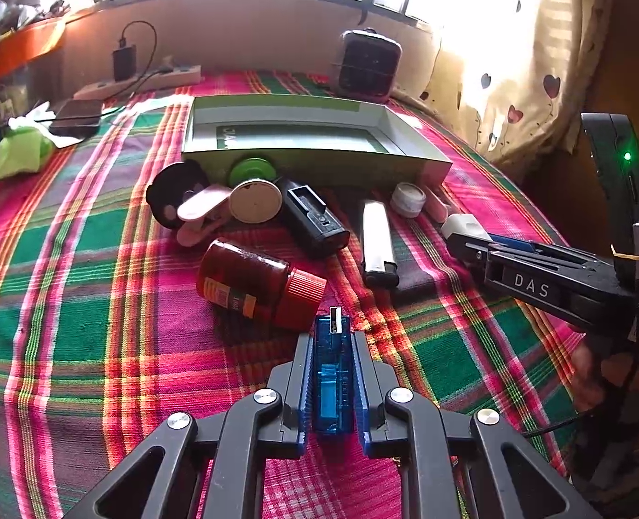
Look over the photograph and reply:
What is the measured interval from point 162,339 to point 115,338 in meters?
0.03

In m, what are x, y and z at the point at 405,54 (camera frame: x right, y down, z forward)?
(0.211, -0.524, 0.557)

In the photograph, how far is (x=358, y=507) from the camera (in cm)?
8.3

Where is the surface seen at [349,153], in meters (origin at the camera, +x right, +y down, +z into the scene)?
(0.023, -0.082, 0.207)

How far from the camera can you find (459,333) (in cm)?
15.5

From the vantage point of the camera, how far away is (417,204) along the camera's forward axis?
21.6 centimetres

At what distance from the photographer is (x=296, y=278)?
0.12 m

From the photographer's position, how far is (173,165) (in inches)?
6.20

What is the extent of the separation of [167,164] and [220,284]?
0.543 ft

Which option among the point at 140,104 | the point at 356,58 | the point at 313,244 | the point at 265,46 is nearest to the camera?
the point at 313,244

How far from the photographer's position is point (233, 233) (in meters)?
0.18

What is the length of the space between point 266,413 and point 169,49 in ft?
2.22

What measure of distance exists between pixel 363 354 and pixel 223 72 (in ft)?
2.01

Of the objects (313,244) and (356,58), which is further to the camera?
(356,58)

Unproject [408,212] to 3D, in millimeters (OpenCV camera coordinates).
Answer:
(72, -38, 221)

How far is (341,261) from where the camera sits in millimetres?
176

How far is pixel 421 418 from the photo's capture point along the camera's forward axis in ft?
0.21

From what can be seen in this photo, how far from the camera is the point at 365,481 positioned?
92 millimetres

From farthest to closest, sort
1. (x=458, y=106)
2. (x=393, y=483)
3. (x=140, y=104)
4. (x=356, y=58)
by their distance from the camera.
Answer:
1. (x=458, y=106)
2. (x=356, y=58)
3. (x=140, y=104)
4. (x=393, y=483)

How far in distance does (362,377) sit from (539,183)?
1050 millimetres

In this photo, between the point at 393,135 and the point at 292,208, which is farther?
the point at 393,135

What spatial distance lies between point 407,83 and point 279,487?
31.69 inches

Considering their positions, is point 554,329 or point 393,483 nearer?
point 393,483
